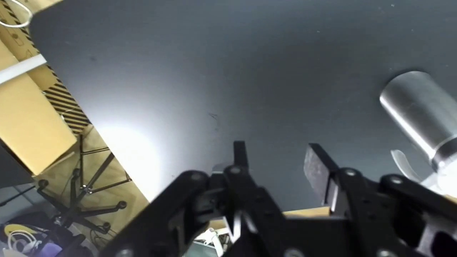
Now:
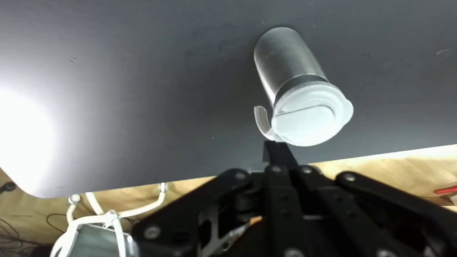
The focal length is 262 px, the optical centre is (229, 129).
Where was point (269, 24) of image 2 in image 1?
[396, 70]
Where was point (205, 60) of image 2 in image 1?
[329, 106]
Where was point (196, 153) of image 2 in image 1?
hidden
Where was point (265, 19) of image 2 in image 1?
[392, 66]
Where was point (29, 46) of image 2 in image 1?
[182, 109]
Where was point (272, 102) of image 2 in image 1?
[429, 157]
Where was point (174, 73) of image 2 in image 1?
[299, 119]
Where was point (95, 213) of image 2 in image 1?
hidden
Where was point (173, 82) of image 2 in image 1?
[297, 127]
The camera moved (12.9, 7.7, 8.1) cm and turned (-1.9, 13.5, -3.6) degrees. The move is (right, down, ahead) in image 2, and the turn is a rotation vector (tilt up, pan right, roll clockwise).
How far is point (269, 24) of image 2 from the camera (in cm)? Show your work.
In image 1: (396, 70)
Lens distortion: small
Corrected for the turn = (396, 70) rotated by (1.9, -13.5, 3.6) degrees = (323, 76)
Parallax in x = 323 - 269 = 54 px
Pixels from centre = 323 - 229 = 94 px
Depth = (focal length * move right - pixels from centre * move ahead) / parallax = (262 * 12.9 - 94 * 8.1) / 54 = (3379.8 - 761.4) / 54 = 2618.4 / 54 = 48.5 cm
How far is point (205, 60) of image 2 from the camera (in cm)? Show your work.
In image 1: (329, 106)
Lens distortion: small
Corrected for the turn = (329, 106) rotated by (1.9, -13.5, 3.6) degrees = (265, 103)
Parallax in x = 265 - 205 = 60 px
Pixels from centre = 265 - 229 = 36 px
Depth = (focal length * move right - pixels from centre * move ahead) / parallax = (262 * 12.9 - 36 * 8.1) / 60 = (3379.8 - 291.6) / 60 = 3088.2 / 60 = 51.5 cm
